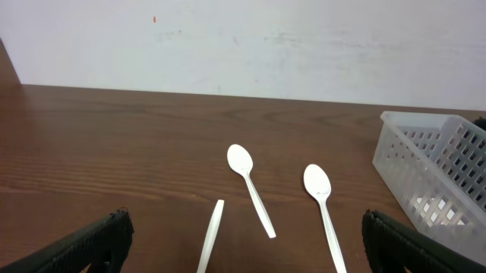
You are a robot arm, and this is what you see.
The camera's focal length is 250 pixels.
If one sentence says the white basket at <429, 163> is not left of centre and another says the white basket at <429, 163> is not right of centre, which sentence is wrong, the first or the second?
The second.
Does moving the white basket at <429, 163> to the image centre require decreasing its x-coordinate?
Yes.
